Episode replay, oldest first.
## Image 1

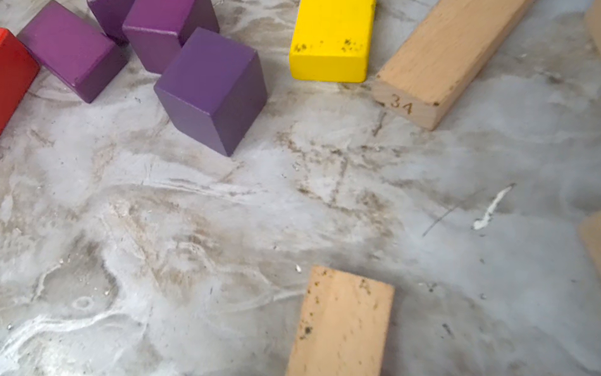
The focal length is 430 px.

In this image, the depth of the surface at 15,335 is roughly 0.15 meters.
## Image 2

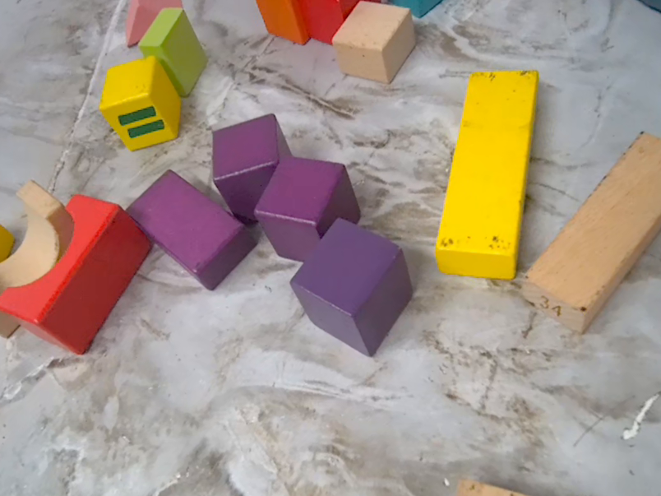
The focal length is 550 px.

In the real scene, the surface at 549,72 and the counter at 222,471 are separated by 0.21 meters, point to point.
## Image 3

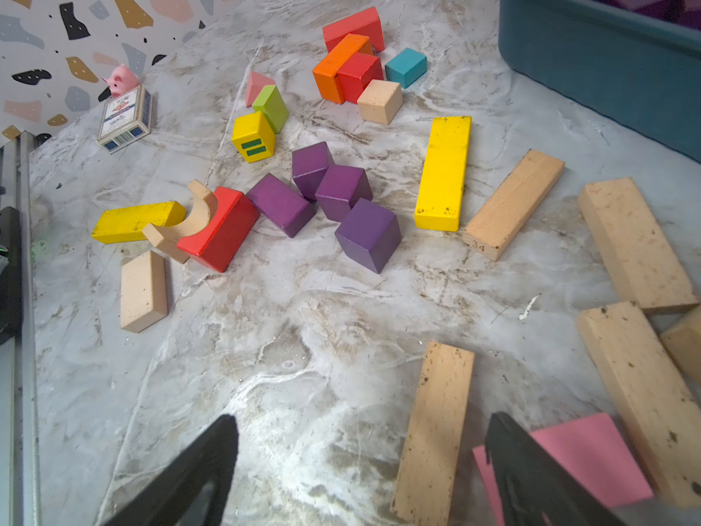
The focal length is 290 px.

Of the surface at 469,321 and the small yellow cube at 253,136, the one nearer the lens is the surface at 469,321.
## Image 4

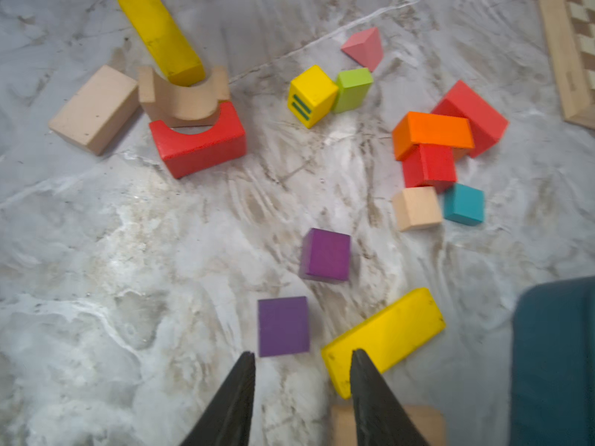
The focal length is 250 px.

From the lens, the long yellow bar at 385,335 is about 0.17 meters away.
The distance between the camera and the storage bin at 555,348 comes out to 0.16 meters.
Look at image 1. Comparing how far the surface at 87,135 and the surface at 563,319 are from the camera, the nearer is the surface at 563,319.
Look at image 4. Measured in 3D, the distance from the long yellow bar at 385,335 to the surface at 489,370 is 0.10 meters.
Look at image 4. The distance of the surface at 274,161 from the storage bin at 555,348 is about 0.23 meters.
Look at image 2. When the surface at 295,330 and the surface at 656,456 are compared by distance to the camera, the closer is the surface at 656,456.
